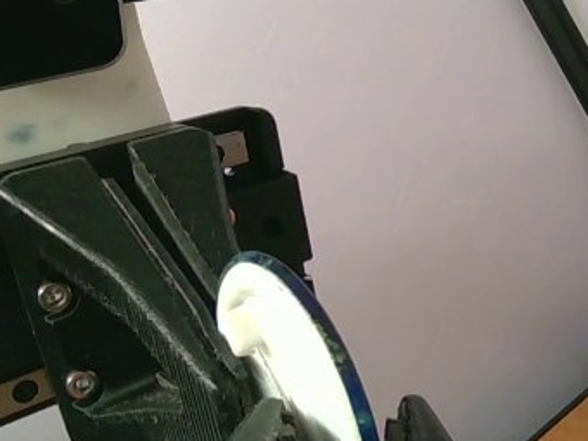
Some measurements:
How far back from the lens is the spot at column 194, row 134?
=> 6.4 inches
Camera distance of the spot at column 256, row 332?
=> 3.6 inches
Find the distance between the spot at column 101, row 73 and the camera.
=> 6.6 inches
